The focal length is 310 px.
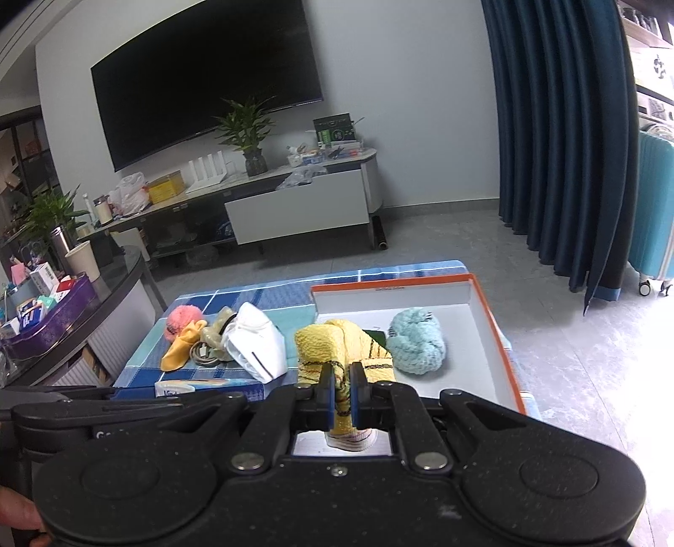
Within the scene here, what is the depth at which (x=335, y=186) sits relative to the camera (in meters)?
1.178

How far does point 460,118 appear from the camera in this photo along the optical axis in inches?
53.18

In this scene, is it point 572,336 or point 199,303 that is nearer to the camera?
point 199,303

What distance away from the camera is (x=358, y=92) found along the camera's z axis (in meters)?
1.312

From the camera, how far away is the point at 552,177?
91.8 centimetres

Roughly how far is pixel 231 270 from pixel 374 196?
0.781 metres

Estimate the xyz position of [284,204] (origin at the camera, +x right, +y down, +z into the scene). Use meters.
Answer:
(-0.238, -0.367, 1.216)

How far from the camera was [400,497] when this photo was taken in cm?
4.7

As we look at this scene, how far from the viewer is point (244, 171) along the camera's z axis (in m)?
1.486

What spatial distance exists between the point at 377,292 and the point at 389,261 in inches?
36.70

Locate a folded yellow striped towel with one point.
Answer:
(332, 343)

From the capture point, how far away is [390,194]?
1.625 meters

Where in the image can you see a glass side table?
(106, 290)

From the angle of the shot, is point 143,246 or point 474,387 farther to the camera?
point 143,246

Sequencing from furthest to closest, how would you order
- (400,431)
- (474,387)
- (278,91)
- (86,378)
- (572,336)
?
(278,91) → (572,336) → (86,378) → (474,387) → (400,431)

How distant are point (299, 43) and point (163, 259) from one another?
4.564 feet

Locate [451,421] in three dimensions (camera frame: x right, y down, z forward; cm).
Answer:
(2.9, 3.4, 7.4)

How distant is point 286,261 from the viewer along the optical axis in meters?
1.454

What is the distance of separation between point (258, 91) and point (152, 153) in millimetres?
719
